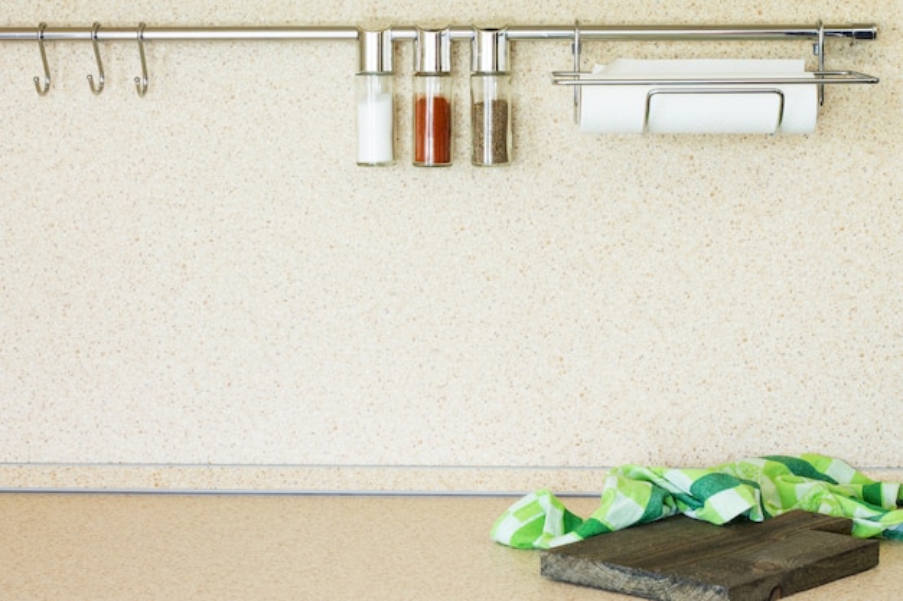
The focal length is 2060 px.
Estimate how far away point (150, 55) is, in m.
2.181
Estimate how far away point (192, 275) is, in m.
2.198
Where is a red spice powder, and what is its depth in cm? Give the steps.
Position in the image: (432, 130)
Edges: (432, 97), (433, 163)
Span in the image = sqrt((433 - 432)^2 + (163 - 97)^2) = 66 px
Real span ≈ 6.8 cm
Depth = focal length * real span / span in the image = 2060 * 6.8 / 66 = 212.2 cm
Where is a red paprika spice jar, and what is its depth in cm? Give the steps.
Position in the image: (433, 98)
Edges: (432, 166), (433, 29)
Span in the image = sqrt((433 - 432)^2 + (166 - 29)^2) = 137 px
Real span ≈ 14.1 cm
Depth = focal length * real span / span in the image = 2060 * 14.1 / 137 = 212.0 cm
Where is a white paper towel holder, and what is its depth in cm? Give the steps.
Position in the image: (714, 84)
Edges: (553, 75), (873, 75)
Span in the image = 873 - 553 = 320 px
Real span ≈ 31.9 cm
Depth = focal length * real span / span in the image = 2060 * 31.9 / 320 = 205.4 cm
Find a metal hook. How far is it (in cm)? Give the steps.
Position in the image: (143, 77)
Edges: (142, 23), (142, 97)
Span in the image = 97 - 23 = 74 px
Real span ≈ 7.8 cm
Depth = focal length * real span / span in the image = 2060 * 7.8 / 74 = 217.1 cm
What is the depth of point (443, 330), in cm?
218.7
